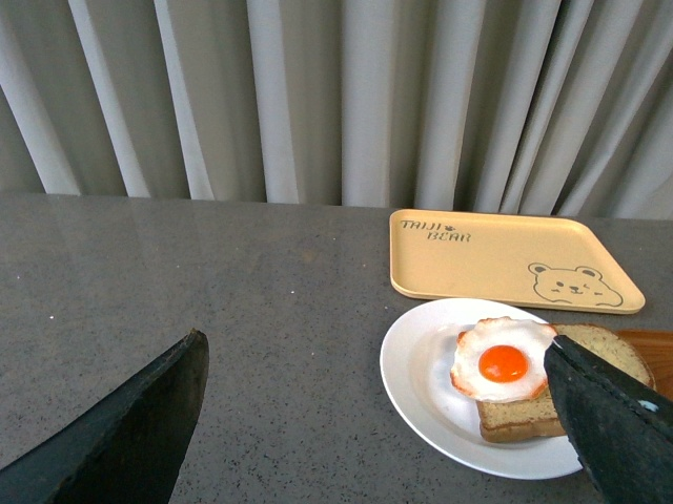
If the end effector travels 30 cm straight along where it's pointed, does it stop short of the plate @ <422, 368>? Return a boolean. Answer: False
Which side of the fingers is the plate @ <422, 368> on, and how far over? Roughly is fine. Reply in plain English. Answer: The lateral move that lines the hand up with the plate @ <422, 368> is 7 cm to the right.
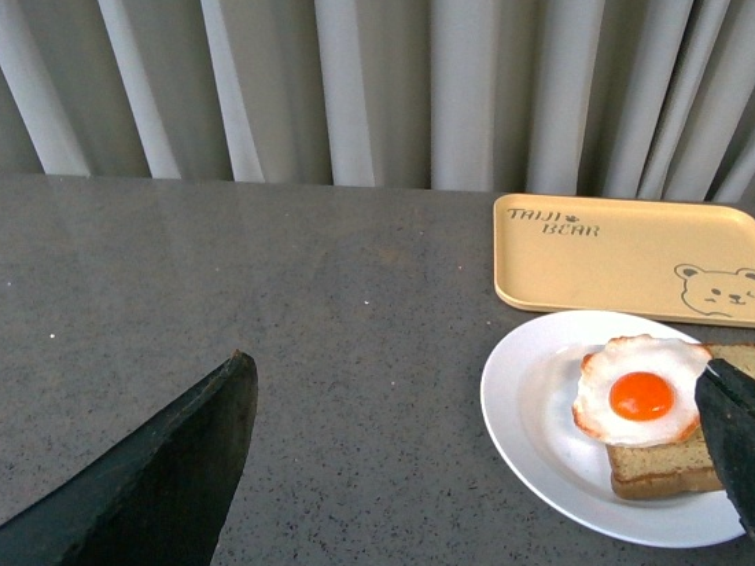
If the end effector travels 44 cm straight along where it's pointed, does it stop short of the plate @ <534, 422>? Return a boolean. Answer: False
Which side of the fingers is the plate @ <534, 422> on, and how far over? Roughly is fine. Reply in plain English. Answer: The lateral move that lines the hand up with the plate @ <534, 422> is 7 cm to the right.
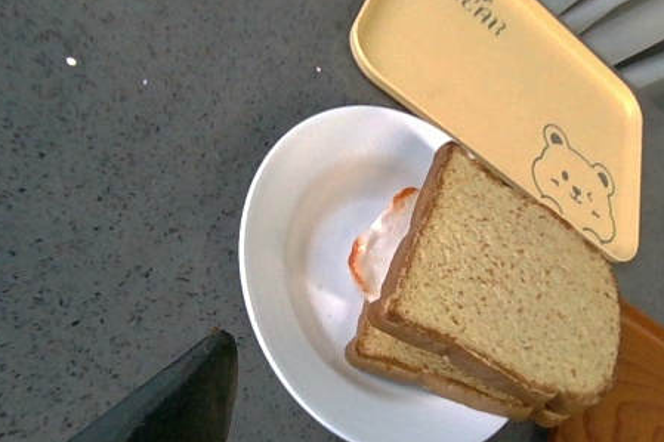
If the end effector travels 10 cm straight along where it's pointed, does it stop short of the plate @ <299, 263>? Return a boolean. Answer: True
Which side of the fingers is the plate on, and how far over? Roughly is fine. Reply in plain English. Answer: The lateral move that lines the hand up with the plate is 7 cm to the left.
